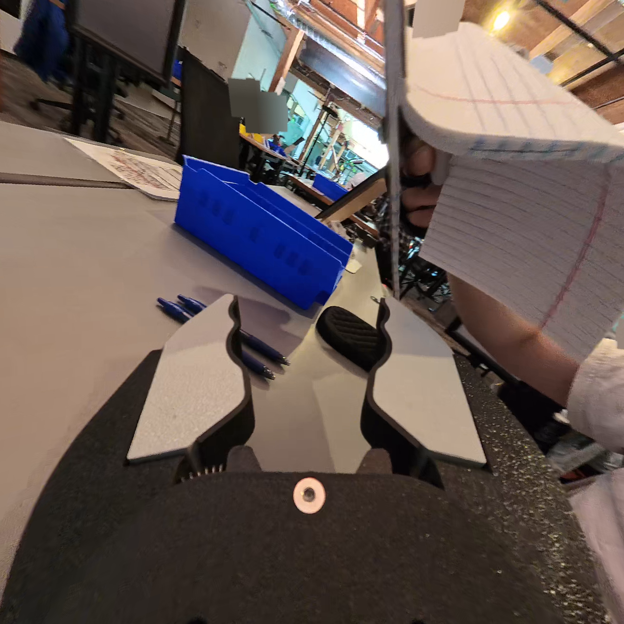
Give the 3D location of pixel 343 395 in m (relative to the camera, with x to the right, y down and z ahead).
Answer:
(0.038, 0.098, 0.310)

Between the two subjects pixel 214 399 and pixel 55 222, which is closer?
pixel 214 399

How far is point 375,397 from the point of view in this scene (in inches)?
2.91

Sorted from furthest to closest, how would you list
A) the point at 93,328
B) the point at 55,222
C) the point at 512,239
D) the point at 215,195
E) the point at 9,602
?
the point at 215,195 > the point at 55,222 > the point at 93,328 > the point at 512,239 > the point at 9,602

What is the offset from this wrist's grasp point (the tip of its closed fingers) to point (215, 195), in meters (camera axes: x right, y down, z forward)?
(-0.141, -0.165, 0.243)

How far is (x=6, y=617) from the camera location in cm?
3.9

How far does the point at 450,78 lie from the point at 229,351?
12.0 cm

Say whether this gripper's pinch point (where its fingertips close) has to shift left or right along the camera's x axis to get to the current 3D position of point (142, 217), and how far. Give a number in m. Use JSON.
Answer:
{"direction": "left", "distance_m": 0.250}

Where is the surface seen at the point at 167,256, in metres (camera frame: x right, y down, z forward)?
(-0.189, -0.072, 0.342)

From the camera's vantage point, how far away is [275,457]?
0.203m

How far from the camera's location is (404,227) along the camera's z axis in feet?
0.848

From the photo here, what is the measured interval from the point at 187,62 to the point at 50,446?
1.273 meters

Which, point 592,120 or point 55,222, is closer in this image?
point 592,120

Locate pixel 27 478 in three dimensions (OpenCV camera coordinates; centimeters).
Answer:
(-13.7, 8.0, 12.6)

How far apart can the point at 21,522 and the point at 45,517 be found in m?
0.116

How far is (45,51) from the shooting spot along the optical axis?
2092 millimetres

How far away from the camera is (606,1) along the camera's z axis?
217.5 centimetres

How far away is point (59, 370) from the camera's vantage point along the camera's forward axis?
0.170 metres

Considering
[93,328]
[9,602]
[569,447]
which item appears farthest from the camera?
[569,447]

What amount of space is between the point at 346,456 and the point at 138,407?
0.217m

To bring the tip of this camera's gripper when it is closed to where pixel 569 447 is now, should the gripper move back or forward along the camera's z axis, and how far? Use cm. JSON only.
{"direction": "forward", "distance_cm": 111.9}

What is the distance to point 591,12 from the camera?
2322 mm

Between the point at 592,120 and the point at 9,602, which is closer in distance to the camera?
the point at 9,602

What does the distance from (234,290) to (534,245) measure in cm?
32.1

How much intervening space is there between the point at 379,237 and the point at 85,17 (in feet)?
5.760

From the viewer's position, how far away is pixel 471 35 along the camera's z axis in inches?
4.27

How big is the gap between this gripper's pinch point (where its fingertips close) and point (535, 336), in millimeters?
320
